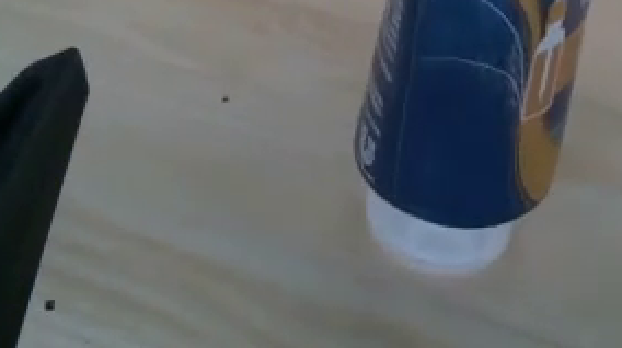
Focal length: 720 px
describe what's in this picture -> A blue and orange container with a white cap stands cap-down on a light wood surface, with a dark gripper finger at the left edge and a couple of small dark specks on the wood.
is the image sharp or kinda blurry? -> It's somewhat blurry, with soft edges and little fine detail.
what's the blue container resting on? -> It's resting on a pale wooden surface with visible grain.
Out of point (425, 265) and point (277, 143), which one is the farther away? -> point (277, 143)
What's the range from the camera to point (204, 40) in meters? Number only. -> 0.263
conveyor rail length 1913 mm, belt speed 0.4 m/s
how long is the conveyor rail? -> The conveyor rail is 1913 mm long.
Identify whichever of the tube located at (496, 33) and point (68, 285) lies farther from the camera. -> point (68, 285)
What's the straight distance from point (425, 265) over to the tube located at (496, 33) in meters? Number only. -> 0.069
